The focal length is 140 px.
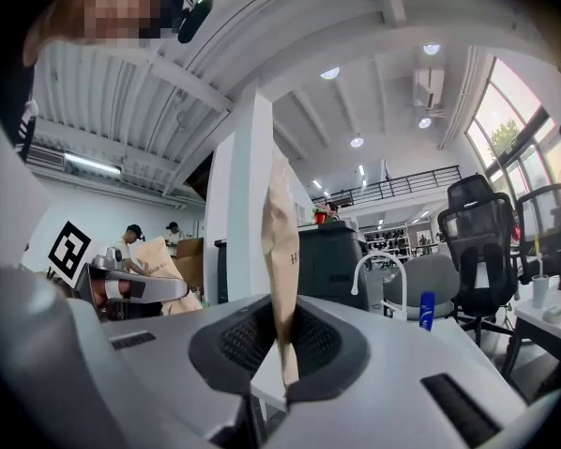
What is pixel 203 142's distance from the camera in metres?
1.70

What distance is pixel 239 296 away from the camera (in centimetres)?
71.7

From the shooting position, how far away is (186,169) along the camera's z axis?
2240mm

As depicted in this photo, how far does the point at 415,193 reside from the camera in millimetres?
4004

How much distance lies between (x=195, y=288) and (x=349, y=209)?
5876 mm

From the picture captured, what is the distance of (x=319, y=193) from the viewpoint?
6.87 m

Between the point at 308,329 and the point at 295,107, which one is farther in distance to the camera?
the point at 295,107

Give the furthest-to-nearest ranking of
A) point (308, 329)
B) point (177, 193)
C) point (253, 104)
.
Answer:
1. point (177, 193)
2. point (253, 104)
3. point (308, 329)

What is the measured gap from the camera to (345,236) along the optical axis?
775 mm

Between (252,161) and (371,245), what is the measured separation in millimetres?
6482

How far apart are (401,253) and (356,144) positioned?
461.9 cm

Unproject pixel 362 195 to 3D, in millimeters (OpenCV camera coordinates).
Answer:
(3544, -1244, 5520)

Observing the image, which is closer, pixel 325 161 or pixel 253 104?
pixel 253 104

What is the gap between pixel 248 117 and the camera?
0.96 metres

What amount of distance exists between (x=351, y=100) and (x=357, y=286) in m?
5.70

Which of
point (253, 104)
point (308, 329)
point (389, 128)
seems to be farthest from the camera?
point (389, 128)

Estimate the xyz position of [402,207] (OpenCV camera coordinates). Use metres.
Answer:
(4.622, -0.659, 4.300)

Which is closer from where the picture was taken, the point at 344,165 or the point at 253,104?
the point at 253,104

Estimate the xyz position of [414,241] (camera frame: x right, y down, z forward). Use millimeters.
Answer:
(5385, 712, 4373)

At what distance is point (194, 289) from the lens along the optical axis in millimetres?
1459

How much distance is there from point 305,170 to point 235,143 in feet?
20.75

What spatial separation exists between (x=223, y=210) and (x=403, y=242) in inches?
246.35

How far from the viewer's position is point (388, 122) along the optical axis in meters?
3.83
